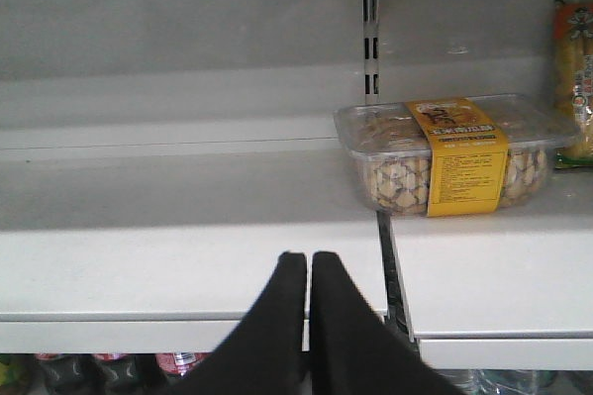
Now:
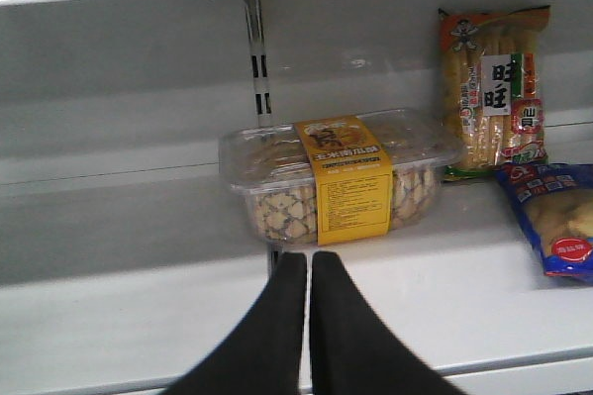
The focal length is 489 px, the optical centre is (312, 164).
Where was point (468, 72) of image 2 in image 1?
[584, 60]
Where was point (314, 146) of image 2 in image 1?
[428, 122]
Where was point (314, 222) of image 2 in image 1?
[425, 193]
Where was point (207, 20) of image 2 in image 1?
[327, 2]
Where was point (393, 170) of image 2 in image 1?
[508, 149]
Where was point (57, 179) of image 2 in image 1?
[180, 144]
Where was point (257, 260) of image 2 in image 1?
[368, 225]
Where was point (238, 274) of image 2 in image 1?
[351, 235]
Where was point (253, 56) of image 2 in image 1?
[366, 39]
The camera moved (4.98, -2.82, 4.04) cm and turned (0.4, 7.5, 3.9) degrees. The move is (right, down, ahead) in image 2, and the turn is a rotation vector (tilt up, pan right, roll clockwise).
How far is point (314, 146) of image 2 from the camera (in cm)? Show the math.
In image 1: (428, 122)
Lens distortion: small
Without the rotation = (428, 122) rotated by (-0.4, -7.5, -3.9) degrees = (359, 121)
Parallax in x = 359 − 314 = 45 px
Pixels from centre = 359 − 312 = 47 px
Depth = (focal length × move right − pixels from centre × move ahead) ÷ parallax = (489 × 4.98 − 47 × 4.04) ÷ 45 = (2435.22 − 189.88) ÷ 45 = 2245.34 ÷ 45 = 49.9 cm
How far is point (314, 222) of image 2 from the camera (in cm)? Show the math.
In image 1: (425, 193)
Lens distortion: small
Without the rotation = (425, 193) rotated by (-0.4, -7.5, -3.9) degrees = (361, 190)
Parallax in x = 361 − 314 = 47 px
Pixels from centre = 361 − 312 = 49 px
Depth = (focal length × move right − pixels from centre × move ahead) ÷ parallax = (489 × 4.98 − 49 × 4.04) ÷ 47 = (2435.22 − 197.96) ÷ 47 = 2237.26 ÷ 47 = 47.6 cm
